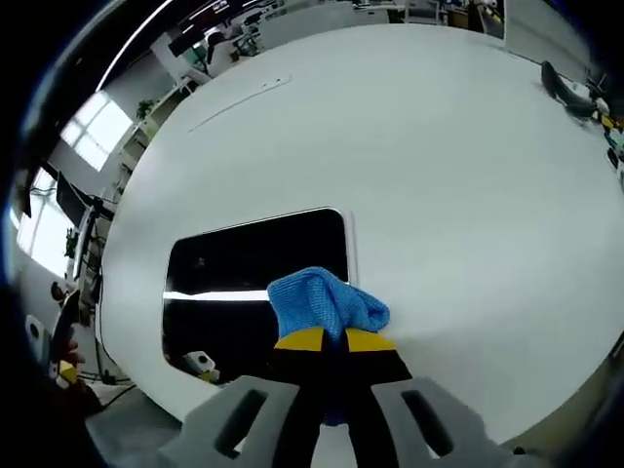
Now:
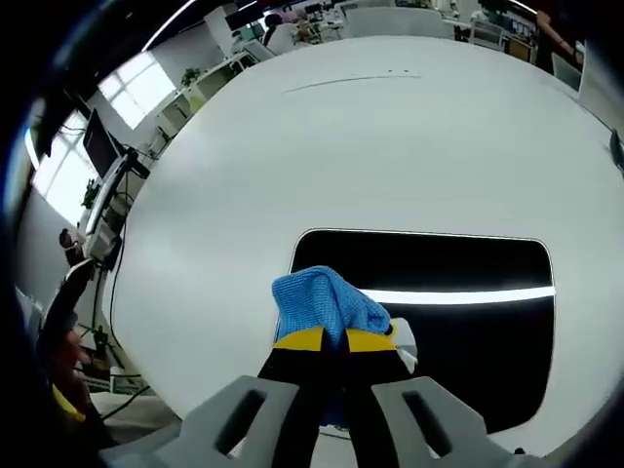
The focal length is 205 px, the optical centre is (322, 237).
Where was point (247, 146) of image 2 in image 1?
[159, 187]
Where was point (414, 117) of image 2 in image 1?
[255, 128]
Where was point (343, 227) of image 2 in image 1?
[188, 236]
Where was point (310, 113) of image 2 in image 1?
[195, 149]
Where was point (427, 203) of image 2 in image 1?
[232, 205]
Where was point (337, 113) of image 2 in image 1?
[208, 144]
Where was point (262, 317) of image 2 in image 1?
[157, 302]
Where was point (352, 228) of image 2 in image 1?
[191, 236]
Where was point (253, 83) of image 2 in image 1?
[178, 120]
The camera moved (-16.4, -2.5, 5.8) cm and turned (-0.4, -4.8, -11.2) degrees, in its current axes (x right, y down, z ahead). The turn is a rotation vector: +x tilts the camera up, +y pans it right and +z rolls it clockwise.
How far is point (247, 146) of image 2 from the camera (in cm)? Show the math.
Match in image 1: (159, 187)
Lens distortion: too large to triangulate
Depth by eye ~ 28.2 cm
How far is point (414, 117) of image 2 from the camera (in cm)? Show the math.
Match in image 1: (255, 128)
Lens distortion: too large to triangulate
Depth by eye ~ 21.3 cm
